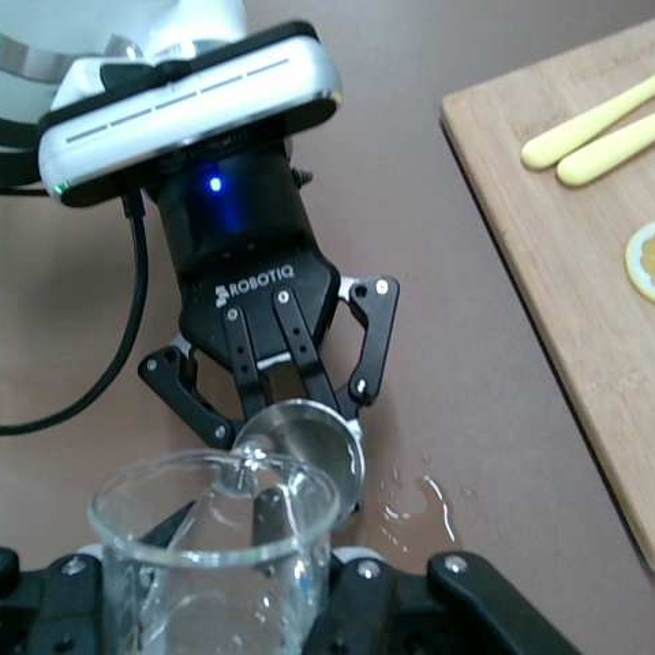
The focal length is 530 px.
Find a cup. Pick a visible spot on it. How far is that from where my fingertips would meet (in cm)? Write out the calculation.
Where the fingertips would meet: at (237, 522), depth: about 16.4 cm
Cup: at (216, 538), depth: about 15.1 cm
Forward = object depth - fingertip depth = 15.1 - 16.4 = -1.3 cm
Right of the fingertips: about -0.5 cm
Down from the fingertips: about 0.0 cm
Distance = sqrt(forward^2 + right^2 + down^2) = sqrt((-1.3)^2 + (-0.5)^2 + 0.0^2) = 1.4 cm
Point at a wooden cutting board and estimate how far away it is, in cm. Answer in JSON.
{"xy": [628, 355], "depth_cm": 28.5}
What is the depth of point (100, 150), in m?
0.19
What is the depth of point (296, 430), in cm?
20.8
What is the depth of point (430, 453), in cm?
31.5
